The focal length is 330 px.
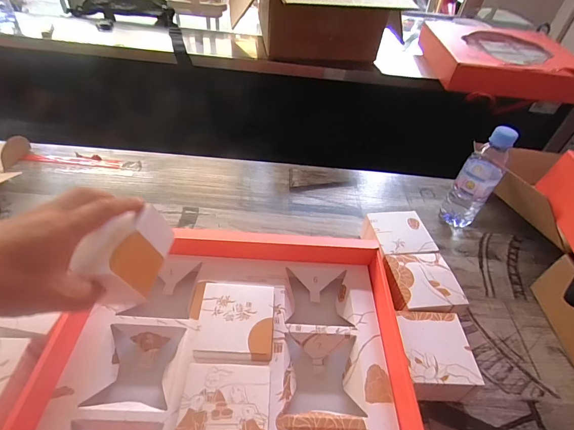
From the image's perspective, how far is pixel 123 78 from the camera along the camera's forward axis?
1.659 metres

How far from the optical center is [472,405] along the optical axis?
0.392 meters

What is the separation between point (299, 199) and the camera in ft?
2.056

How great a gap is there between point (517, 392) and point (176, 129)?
5.732 ft

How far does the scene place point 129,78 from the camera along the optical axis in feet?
5.446

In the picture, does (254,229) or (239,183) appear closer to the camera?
(254,229)

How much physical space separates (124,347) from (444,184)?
2.092 feet

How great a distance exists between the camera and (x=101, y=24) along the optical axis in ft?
3.171

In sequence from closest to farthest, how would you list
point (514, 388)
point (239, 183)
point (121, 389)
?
point (121, 389) < point (514, 388) < point (239, 183)

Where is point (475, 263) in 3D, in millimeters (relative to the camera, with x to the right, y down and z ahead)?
(309, 79, 549)

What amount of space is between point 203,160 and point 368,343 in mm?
482

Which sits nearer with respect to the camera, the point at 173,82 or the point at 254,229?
the point at 254,229

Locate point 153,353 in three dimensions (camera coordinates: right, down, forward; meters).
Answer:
(-0.158, 0.164, 0.396)

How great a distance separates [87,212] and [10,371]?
0.195 metres

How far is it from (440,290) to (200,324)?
1.005 ft

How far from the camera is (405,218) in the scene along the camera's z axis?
535 mm

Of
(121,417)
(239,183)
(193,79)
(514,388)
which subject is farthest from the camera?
(193,79)

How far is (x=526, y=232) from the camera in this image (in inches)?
23.28

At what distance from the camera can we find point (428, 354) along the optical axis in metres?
0.377

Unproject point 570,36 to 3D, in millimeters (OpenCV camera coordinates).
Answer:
(1307, -826, 1545)

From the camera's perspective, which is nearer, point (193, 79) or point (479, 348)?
point (479, 348)

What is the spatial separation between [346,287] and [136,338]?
27.1 cm

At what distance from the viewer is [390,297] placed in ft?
1.336
